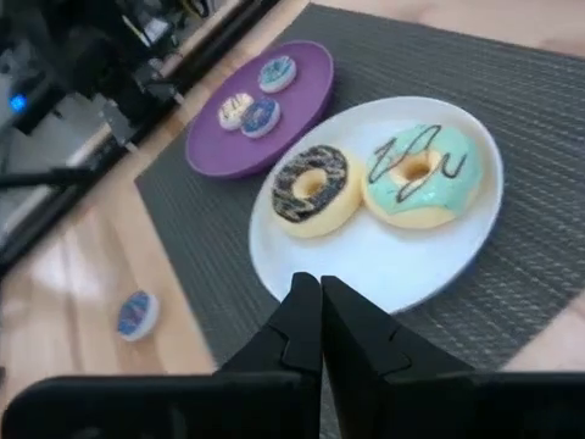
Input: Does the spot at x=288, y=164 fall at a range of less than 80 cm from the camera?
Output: yes
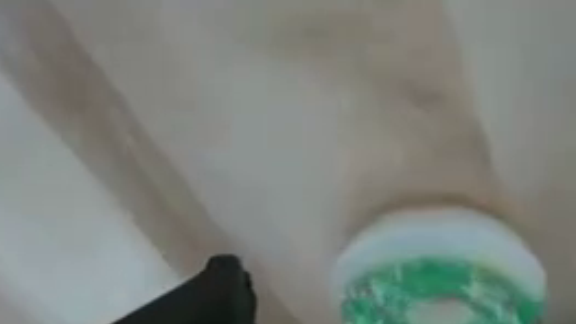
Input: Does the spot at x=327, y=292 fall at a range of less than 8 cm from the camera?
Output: no
